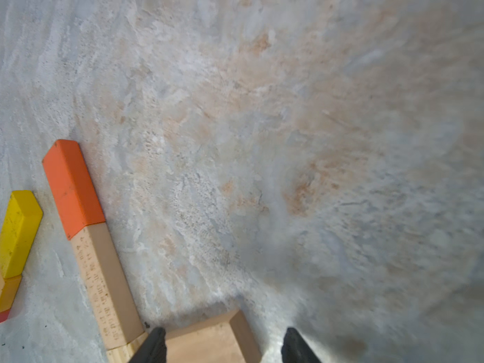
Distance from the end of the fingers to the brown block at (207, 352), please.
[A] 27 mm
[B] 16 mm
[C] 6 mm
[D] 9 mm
[A]
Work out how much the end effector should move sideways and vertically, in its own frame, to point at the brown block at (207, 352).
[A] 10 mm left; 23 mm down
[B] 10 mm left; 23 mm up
[A]
